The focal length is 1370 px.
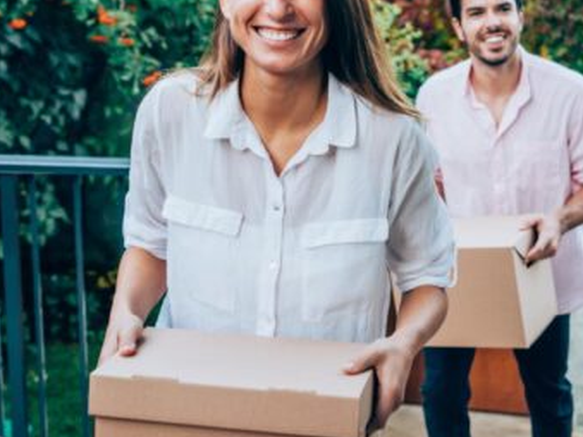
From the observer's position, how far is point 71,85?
6.40 meters

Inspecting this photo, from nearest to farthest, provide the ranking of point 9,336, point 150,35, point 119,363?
point 119,363 < point 9,336 < point 150,35

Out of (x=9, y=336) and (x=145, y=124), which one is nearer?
(x=145, y=124)

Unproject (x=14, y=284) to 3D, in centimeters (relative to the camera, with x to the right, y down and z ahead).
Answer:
(-70, 17, 348)

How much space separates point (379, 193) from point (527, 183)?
153 cm

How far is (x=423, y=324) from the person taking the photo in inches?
87.8

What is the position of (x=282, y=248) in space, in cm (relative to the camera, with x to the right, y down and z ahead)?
(-1, 5, 220)

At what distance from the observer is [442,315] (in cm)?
229

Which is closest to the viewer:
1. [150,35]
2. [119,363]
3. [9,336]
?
[119,363]

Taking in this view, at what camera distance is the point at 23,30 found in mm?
6036

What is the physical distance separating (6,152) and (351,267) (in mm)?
4264

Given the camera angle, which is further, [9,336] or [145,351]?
[9,336]

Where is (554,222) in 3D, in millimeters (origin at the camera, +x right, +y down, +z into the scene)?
(661, 11, 3440)

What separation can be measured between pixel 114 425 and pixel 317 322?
419 mm

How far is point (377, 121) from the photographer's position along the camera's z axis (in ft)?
7.21

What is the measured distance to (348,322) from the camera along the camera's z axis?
223cm

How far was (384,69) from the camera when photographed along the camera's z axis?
2255mm

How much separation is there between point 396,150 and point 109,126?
15.6 feet

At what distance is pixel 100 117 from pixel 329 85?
468 centimetres

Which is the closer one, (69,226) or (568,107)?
(568,107)

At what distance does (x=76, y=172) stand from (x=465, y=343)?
105cm

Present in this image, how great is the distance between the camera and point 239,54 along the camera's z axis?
2.30 metres

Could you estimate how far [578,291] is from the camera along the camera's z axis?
12.3ft
